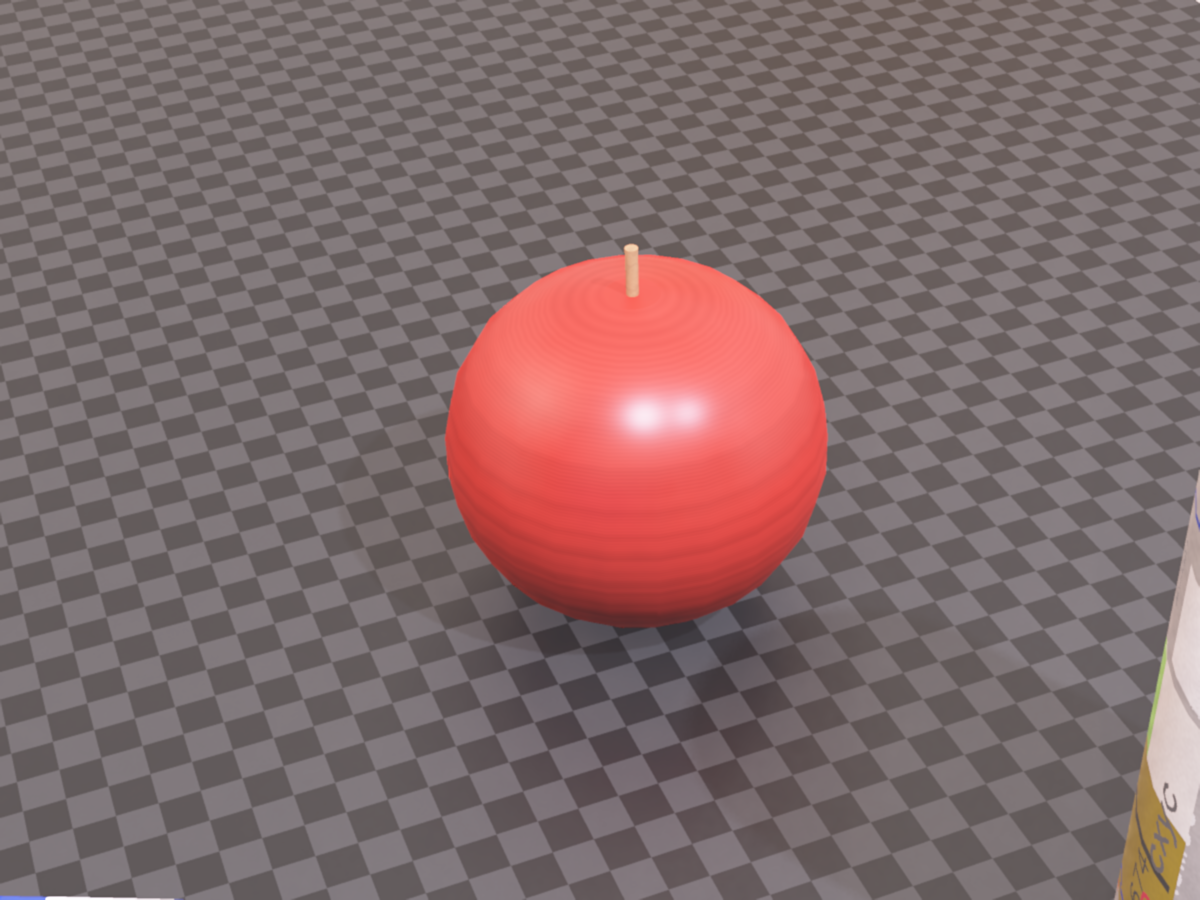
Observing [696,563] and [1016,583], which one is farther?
[1016,583]

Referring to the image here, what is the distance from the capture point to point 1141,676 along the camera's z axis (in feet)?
1.264

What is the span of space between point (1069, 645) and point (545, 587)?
108 mm

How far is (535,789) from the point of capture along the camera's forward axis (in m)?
0.367

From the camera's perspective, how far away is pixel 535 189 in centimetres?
54.6

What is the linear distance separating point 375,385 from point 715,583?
0.134 meters

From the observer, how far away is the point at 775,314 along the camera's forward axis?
1.264 ft

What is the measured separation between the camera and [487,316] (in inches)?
19.50

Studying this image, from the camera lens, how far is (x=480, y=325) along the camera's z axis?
49.2 centimetres

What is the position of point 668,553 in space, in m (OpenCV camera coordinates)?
(0.013, 0.019, 0.362)

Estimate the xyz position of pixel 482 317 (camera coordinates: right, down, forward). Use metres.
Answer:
(-0.030, -0.034, 0.495)

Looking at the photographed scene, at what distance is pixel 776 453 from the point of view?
36.5cm

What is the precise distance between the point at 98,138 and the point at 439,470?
7.85 inches

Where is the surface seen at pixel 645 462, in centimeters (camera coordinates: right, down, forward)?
(0.8, 0.2, 35.5)

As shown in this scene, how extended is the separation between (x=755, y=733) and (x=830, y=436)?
0.319 feet

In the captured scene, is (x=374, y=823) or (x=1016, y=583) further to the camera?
(x=1016, y=583)

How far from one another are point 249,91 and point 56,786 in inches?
11.31

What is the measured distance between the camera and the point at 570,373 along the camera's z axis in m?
0.361

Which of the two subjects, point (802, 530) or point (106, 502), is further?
point (106, 502)

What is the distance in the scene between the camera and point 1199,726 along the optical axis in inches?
10.94

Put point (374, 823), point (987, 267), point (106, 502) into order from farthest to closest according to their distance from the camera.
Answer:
point (987, 267) > point (106, 502) > point (374, 823)

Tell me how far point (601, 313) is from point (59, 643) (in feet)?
0.444

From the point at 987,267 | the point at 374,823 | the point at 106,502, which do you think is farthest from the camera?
the point at 987,267
